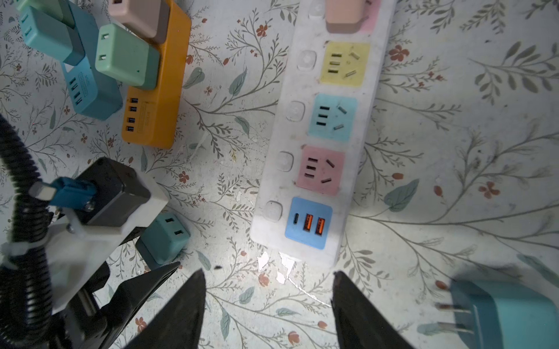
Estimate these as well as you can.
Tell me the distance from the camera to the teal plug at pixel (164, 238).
212 mm
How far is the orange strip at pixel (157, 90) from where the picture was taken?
218 mm
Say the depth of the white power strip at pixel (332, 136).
160 mm
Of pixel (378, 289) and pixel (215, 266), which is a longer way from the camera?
pixel (215, 266)
